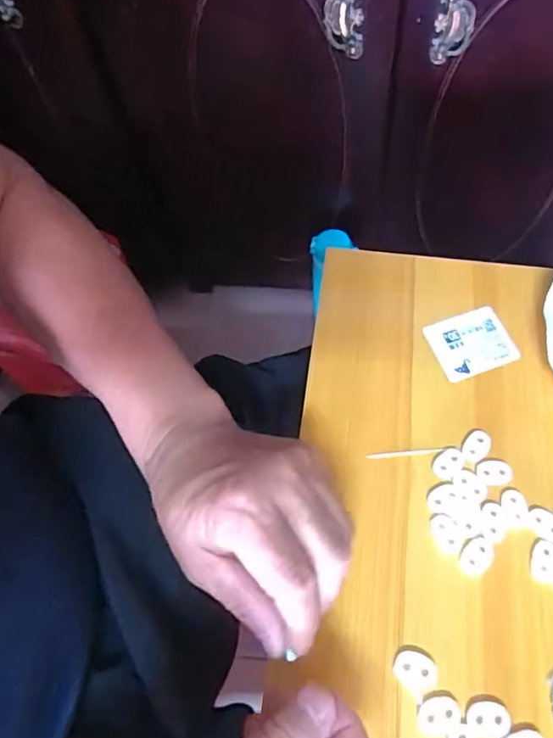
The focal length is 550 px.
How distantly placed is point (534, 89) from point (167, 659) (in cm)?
66.9

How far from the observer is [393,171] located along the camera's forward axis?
73.9 centimetres

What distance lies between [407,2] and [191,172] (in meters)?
0.37

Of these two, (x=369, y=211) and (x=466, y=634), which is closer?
(x=466, y=634)

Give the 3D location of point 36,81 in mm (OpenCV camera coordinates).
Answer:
(-269, -334, 659)

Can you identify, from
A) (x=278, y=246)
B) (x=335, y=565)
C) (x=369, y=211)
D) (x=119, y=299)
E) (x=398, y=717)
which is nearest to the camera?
(x=335, y=565)

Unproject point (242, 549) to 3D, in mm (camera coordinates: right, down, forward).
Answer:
(-13, 82, 268)

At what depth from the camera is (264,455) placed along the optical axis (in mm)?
287

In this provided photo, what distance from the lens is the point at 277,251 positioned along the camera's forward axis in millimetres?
901

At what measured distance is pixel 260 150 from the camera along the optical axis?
0.74 metres

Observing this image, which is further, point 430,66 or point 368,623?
point 430,66

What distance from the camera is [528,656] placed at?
12.26 inches

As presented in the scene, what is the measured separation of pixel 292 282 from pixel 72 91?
0.46 m

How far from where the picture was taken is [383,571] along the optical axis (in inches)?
13.45

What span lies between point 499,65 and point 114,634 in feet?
2.17

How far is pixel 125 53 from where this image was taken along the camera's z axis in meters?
0.62

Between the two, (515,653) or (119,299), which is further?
(119,299)

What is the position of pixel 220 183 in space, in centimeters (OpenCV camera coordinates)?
(-7.3, -26.9, 79.2)

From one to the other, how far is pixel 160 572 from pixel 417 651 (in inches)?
7.36

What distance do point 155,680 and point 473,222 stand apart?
0.66 meters

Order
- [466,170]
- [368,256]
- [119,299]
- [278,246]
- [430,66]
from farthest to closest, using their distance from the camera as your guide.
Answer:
[278,246] → [466,170] → [430,66] → [368,256] → [119,299]

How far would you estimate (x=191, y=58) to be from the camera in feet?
2.06

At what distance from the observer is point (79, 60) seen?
631 mm
